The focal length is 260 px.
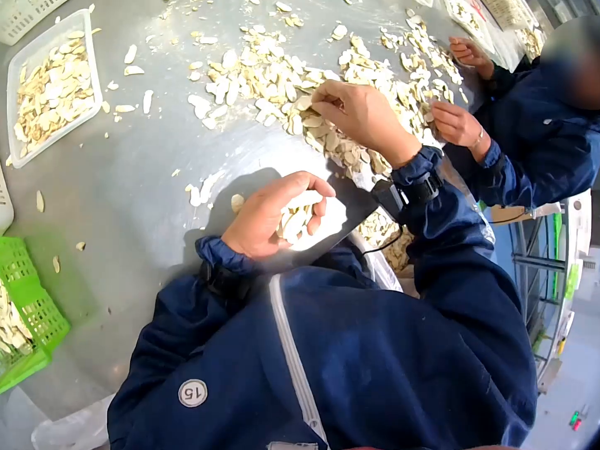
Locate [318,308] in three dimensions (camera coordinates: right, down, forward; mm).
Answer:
(18, 75, 222)

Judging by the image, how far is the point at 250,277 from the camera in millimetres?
316

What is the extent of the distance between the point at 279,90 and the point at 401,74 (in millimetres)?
282

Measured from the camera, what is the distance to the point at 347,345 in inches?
7.24

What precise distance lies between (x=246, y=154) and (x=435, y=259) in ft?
1.01

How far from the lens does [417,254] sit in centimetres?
35.4

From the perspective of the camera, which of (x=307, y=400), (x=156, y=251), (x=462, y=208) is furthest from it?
(x=156, y=251)

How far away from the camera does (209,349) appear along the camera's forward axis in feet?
0.74

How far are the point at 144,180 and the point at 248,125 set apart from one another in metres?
0.17

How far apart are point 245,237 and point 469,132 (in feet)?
1.51

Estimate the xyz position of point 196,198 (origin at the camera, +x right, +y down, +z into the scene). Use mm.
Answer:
(-143, -36, 334)

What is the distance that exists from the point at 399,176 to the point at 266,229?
18.3 cm

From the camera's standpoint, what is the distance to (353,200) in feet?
1.37

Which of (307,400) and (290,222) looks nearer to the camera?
(307,400)

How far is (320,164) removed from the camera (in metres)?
0.39

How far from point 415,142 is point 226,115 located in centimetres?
26.8

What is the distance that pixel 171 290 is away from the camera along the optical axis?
0.926 ft

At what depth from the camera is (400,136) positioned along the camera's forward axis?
29.7cm

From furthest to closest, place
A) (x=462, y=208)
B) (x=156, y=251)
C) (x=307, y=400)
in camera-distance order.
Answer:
(x=156, y=251) → (x=462, y=208) → (x=307, y=400)

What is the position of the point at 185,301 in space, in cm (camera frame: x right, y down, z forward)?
(-13.3, 9.2, 27.2)

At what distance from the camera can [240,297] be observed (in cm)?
31.0

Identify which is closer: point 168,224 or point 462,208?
point 462,208
